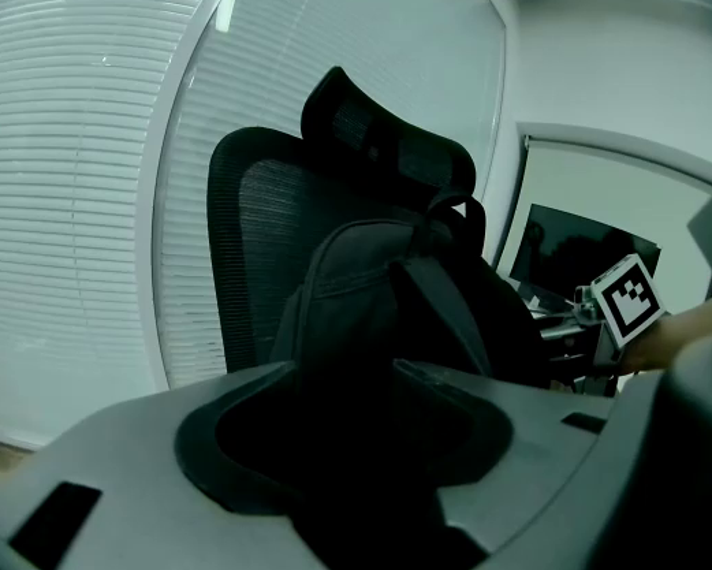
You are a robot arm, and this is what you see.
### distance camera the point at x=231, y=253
0.216 m

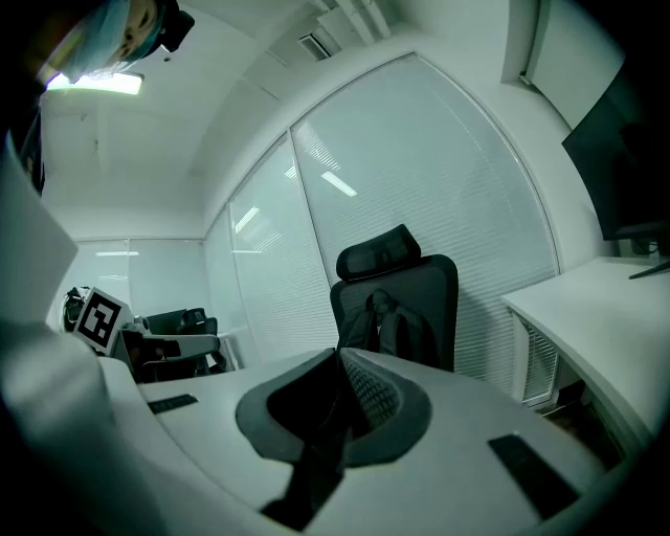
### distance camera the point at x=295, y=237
1.114 m

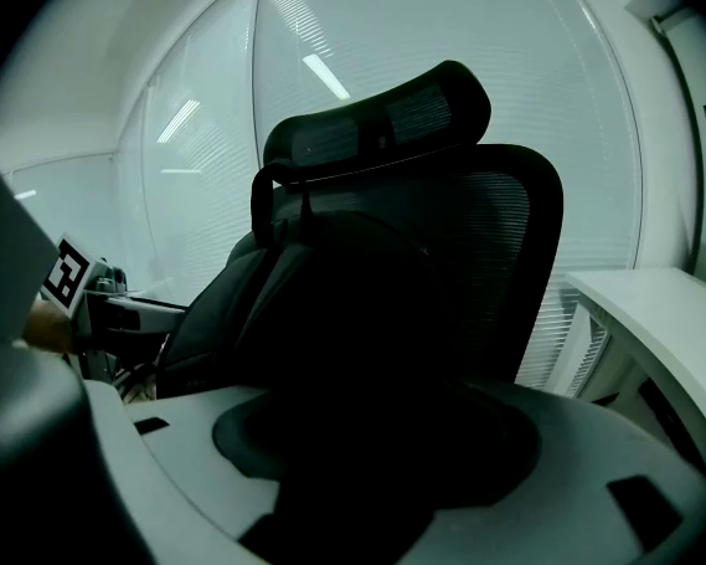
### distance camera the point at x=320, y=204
0.311 m

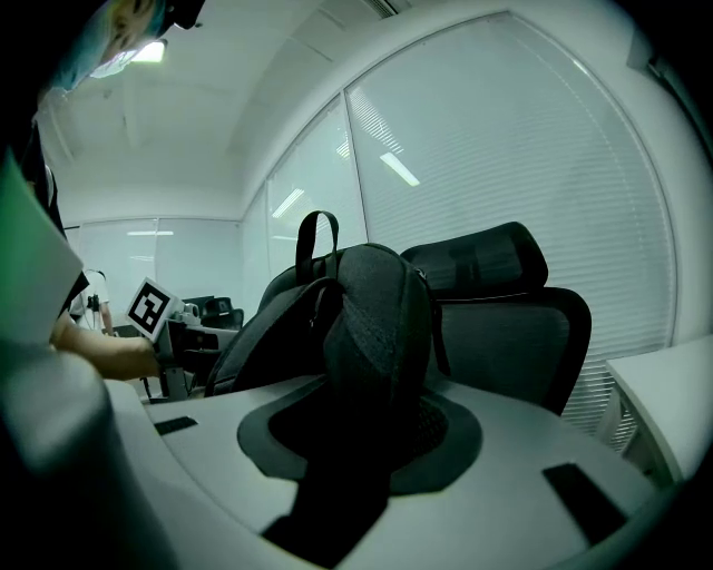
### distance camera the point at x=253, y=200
1.909 m

